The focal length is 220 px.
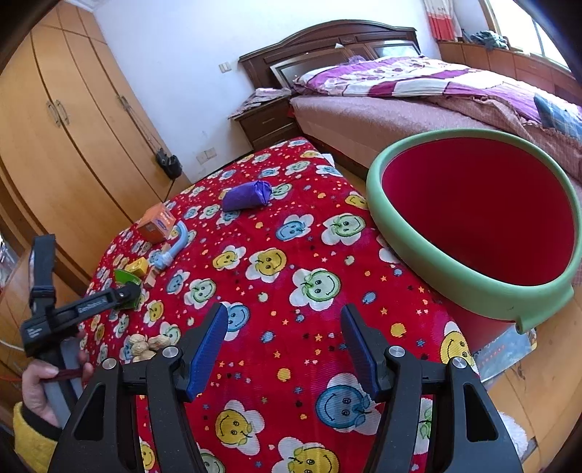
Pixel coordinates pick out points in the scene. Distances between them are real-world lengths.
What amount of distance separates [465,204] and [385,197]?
0.211 meters

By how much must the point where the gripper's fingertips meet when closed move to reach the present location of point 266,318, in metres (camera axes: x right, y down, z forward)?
(-0.015, 0.014, 0.030)

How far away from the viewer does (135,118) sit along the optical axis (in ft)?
3.712

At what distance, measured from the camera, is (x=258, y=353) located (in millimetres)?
141

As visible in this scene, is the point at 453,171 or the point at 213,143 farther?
the point at 213,143

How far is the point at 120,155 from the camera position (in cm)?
85.7

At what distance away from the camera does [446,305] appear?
0.370 ft

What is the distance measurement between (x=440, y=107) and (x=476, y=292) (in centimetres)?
85.7

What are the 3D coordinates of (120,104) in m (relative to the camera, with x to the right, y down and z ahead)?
(-1.099, -0.957, 0.945)

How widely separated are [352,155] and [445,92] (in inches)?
24.07

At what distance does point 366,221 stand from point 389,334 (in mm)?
98

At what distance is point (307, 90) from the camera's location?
1.333 m

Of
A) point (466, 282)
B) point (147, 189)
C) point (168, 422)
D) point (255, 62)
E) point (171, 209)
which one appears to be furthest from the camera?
point (255, 62)

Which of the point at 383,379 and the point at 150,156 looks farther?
the point at 150,156

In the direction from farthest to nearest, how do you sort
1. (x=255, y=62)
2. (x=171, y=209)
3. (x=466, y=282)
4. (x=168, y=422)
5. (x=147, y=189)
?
(x=255, y=62) > (x=147, y=189) > (x=171, y=209) > (x=466, y=282) > (x=168, y=422)

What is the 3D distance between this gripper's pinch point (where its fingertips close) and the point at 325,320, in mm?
28

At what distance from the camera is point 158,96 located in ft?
4.380

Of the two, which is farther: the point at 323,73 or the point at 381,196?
the point at 323,73

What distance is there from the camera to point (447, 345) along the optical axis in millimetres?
93

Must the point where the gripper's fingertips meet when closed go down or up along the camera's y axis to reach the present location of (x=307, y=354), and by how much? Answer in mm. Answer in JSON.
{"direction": "down", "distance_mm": 28}

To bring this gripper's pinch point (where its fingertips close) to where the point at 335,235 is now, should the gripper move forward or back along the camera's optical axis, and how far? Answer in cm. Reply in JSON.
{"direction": "forward", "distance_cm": 5.2}

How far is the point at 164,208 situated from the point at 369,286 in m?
0.340

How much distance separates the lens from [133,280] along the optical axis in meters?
0.269

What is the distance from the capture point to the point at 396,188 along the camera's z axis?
230 millimetres

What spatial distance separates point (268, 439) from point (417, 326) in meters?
0.110

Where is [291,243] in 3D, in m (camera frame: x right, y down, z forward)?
(0.005, -0.005, 0.200)

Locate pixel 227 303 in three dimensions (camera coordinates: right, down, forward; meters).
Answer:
(-0.050, 0.047, 0.185)
